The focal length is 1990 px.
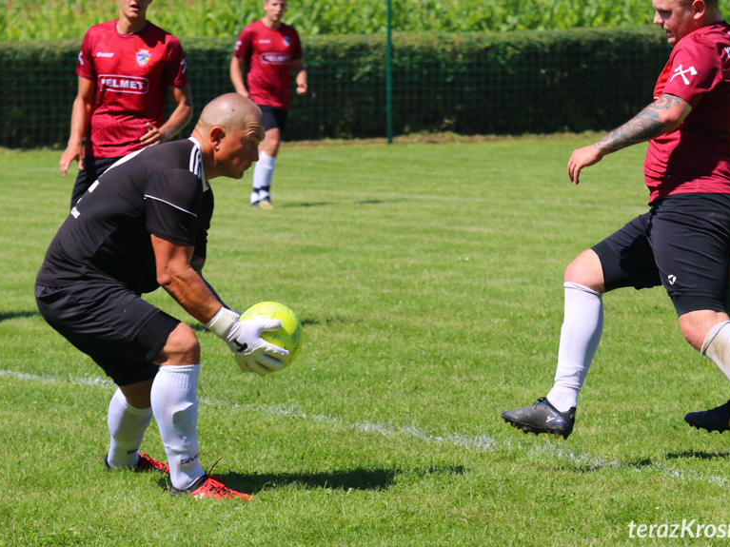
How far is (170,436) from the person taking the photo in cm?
822

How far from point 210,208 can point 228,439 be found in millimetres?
1890

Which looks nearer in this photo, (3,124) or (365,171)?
(365,171)

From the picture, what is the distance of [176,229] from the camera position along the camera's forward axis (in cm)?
786

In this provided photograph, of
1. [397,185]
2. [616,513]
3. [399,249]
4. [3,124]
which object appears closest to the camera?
[616,513]

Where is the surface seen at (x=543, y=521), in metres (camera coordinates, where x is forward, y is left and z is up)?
(7.84, -0.71, -0.98)

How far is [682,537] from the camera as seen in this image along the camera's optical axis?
295 inches

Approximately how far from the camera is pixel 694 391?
11520 millimetres

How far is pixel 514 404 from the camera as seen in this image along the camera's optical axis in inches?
438

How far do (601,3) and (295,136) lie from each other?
44.8 feet

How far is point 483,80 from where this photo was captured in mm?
49546

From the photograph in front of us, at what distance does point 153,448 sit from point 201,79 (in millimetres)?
36748

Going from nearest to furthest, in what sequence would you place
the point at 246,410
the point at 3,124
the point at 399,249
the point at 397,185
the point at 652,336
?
1. the point at 246,410
2. the point at 652,336
3. the point at 399,249
4. the point at 397,185
5. the point at 3,124

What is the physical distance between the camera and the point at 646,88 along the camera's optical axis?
5152cm

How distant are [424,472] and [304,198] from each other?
67.5 feet

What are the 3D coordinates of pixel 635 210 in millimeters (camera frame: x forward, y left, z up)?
(25480, -3470, 806)

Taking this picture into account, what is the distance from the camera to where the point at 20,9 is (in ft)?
183

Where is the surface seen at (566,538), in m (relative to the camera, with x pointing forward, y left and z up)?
(7.51, -0.76, -1.00)

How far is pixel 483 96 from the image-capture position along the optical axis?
163ft

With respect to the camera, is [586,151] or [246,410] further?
[246,410]

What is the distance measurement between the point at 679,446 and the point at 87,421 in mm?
3169

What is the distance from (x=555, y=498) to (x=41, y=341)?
657 centimetres

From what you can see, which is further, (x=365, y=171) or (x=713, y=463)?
(x=365, y=171)
